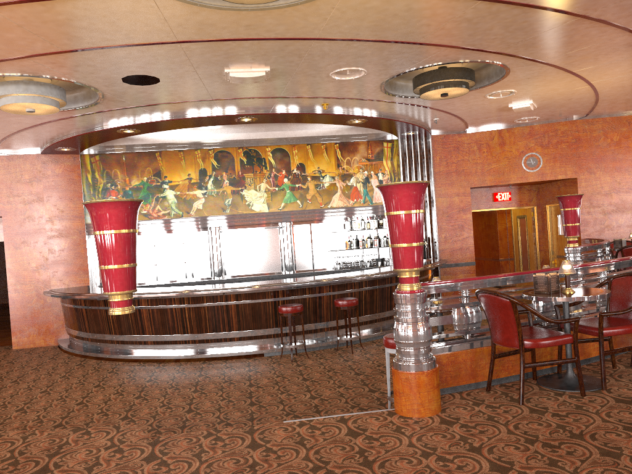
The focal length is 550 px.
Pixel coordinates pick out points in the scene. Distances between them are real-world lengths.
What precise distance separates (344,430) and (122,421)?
281 centimetres

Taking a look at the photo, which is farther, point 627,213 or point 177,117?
point 627,213

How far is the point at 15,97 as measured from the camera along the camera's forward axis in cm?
620

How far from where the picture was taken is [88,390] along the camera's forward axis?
22.0 ft

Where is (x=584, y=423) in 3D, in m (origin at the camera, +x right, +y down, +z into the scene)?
(1.69, 1.13, 3.46)

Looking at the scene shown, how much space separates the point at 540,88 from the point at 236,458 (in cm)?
700

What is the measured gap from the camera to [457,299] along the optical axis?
547 cm

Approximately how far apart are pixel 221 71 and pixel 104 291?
11.2 ft

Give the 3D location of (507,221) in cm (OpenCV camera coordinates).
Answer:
(487, -58, 1395)

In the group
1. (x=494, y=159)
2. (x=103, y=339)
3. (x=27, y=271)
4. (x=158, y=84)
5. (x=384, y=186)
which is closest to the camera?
(x=384, y=186)

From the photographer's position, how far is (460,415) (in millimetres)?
3761

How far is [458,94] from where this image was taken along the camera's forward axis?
24.0 ft

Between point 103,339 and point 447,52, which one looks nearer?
point 447,52

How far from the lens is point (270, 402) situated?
5.71 m

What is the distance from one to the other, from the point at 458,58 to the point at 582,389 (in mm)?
3936

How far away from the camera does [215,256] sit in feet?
35.5

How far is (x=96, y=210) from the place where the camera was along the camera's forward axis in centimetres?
353

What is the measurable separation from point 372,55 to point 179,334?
15.7 feet

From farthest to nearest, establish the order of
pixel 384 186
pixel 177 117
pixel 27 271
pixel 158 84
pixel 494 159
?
pixel 494 159
pixel 27 271
pixel 177 117
pixel 158 84
pixel 384 186

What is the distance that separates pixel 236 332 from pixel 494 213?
28.2ft

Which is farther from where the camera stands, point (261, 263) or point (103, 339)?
point (261, 263)

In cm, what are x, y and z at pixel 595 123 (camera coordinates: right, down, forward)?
(536, -231, 1048)

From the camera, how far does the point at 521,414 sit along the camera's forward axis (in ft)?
12.1
